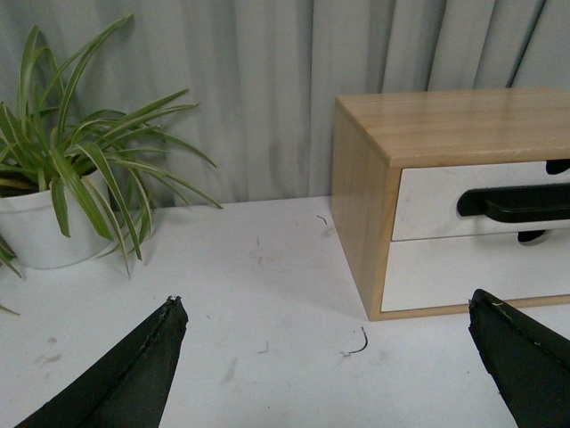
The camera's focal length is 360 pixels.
distance from camera to the spot at 46,383 (centimetres)? Tell me briefly.
Approximately 36.5 cm.
how far away is the white pot from the camera in this shot
Measure in centimetres. Tell me briefly. It may not be in the frame, in which case answer not visible.
Roughly 48.7 cm.
Would the spot at 413,77 be more than 100 cm from the camera in this shot?
no
